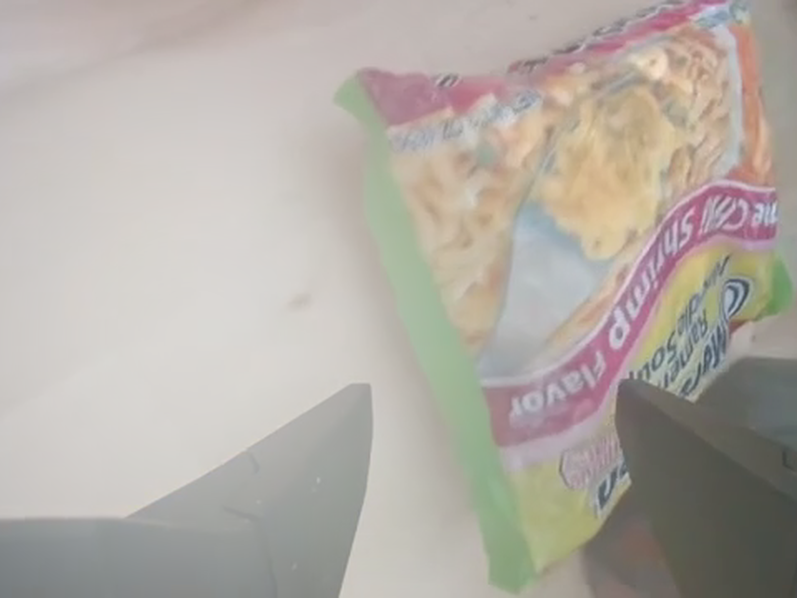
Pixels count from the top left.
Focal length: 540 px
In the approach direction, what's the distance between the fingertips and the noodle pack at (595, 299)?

0.005 m.

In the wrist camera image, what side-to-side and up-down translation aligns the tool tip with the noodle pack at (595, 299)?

Right by 0.021 m and up by 0.019 m.

